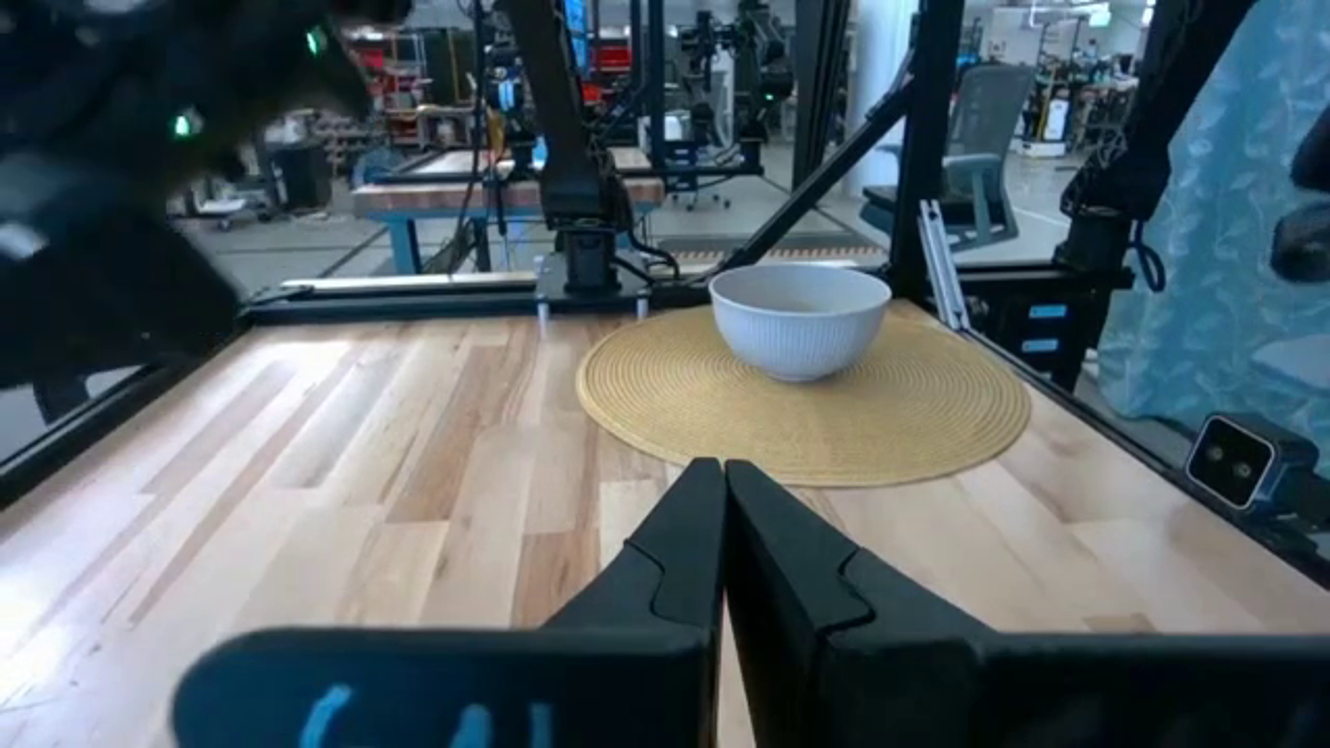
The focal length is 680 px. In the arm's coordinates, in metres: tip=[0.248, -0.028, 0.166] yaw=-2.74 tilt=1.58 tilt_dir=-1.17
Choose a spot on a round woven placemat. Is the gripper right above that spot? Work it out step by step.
Round woven placemat: at (915, 424)
Spot straight below the gripper: below the image
Error right in the image ≈ 0.173 m
Error up in the image ≈ 0.369 m
Image right, in the arm's axes = (cos(yaw), sin(yaw)) = (cos(-2.74), sin(-2.74)) = (-0.920, -0.391)
Image up, in the arm's axes = (-sin(yaw), cos(yaw)) = (0.391, -0.920)
Move = error right * image right + error up * image up = 0.173 * (-0.920, -0.391) + 0.369 * (0.391, -0.920) = (-0.015, -0.407) m
Target = tip + move = (0.248, -0.028) + (-0.015, -0.407) = (0.233, -0.435) m
Distance to move = sqrt((-0.015)^2 + (-0.407)^2) = 0.407 m
Lined up (within 0.02 m)? 0.407 >= 0.02, so no
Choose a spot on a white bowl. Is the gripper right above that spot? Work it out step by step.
White bowl: at (801, 318)
Spot straight below the gripper: below the image
Error right in the image ≈ 0.089 m
Error up in the image ≈ 0.401 m
Image right, in the arm's axes = (cos(yaw), sin(yaw)) = (cos(-2.74), sin(-2.74)) = (-0.920, -0.391)
Image up, in the arm's axes = (-sin(yaw), cos(yaw)) = (0.391, -0.920)
Move = error right * image right + error up * image up = 0.089 * (-0.920, -0.391) + 0.401 * (0.391, -0.920) = (0.075, -0.404) m
Target = tip + move = (0.248, -0.028) + (0.075, -0.404) = (0.323, -0.432) m
Distance to move = sqrt(0.075^2 + (-0.404)^2) = 0.411 m
Lined up (within 0.02 m)? 0.411 >= 0.02, so no
